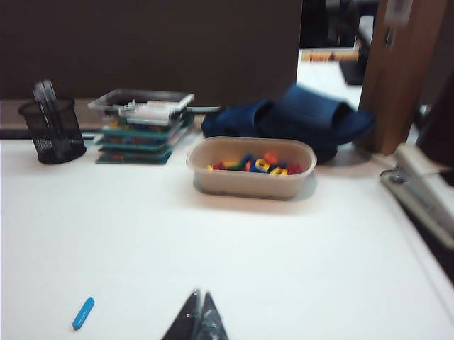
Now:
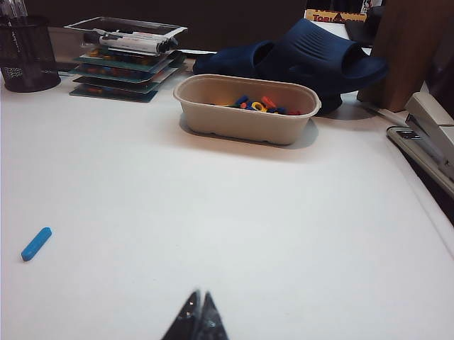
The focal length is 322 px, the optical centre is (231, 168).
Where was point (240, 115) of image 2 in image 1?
[245, 178]
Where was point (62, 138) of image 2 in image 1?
[94, 208]
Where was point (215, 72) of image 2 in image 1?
[221, 134]
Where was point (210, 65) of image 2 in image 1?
[216, 125]
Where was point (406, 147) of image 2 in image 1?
[398, 192]
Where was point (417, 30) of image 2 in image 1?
[397, 86]
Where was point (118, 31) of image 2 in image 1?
[134, 101]
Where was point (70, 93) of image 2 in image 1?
[96, 161]
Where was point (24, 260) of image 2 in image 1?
[74, 329]
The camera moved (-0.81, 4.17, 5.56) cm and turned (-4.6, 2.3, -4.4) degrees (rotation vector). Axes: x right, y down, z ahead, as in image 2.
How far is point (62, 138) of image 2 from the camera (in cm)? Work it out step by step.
Match in image 1: (94, 208)
Lens distortion: small
With the camera's turn undone = (94, 208) rotated by (4.6, -2.3, 4.4) degrees = (78, 171)
Disparity in y = 171 - 138 = 33 px
Pixels from centre = 171 - 168 = 3 px
Depth = (focal length × move down - pixels from centre × move ahead) / disparity = (322 × 4.17 - 3 × 5.56) / 33 = (1342.74 - 16.68) / 33 = 1326.06 / 33 = 40.2 cm
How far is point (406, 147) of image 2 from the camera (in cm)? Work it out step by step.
Match in image 1: (398, 192)
Lens distortion: small
With the camera's turn undone = (398, 192) rotated by (4.6, -2.3, 4.4) degrees = (380, 178)
Disparity in y = 178 - 147 = 31 px
Pixels from centre = 178 - 168 = 10 px
Depth = (focal length × move down - pixels from centre × move ahead) / disparity = (322 × 4.17 - 10 × 5.56) / 31 = (1342.74 - 55.6) / 31 = 1287.14 / 31 = 41.5 cm
